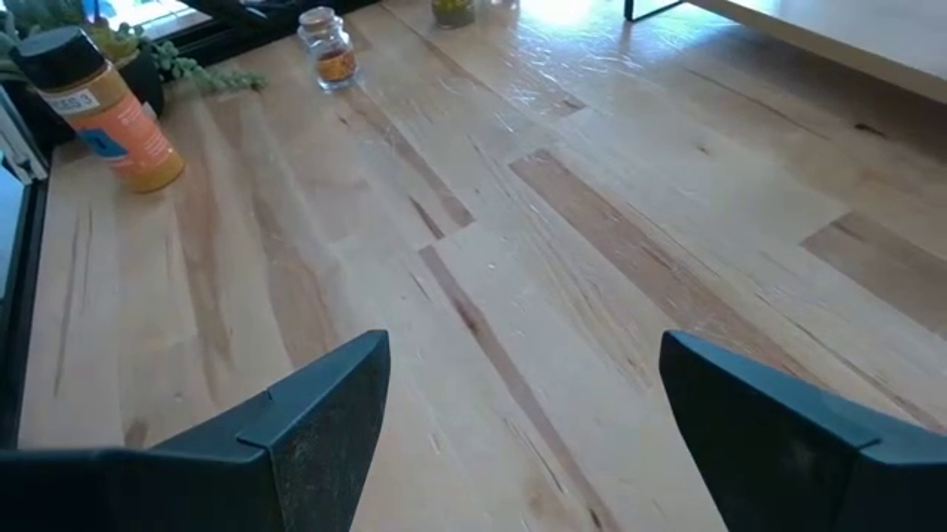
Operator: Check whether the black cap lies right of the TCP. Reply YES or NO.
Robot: NO
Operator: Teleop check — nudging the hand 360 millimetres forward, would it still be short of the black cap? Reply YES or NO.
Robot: NO
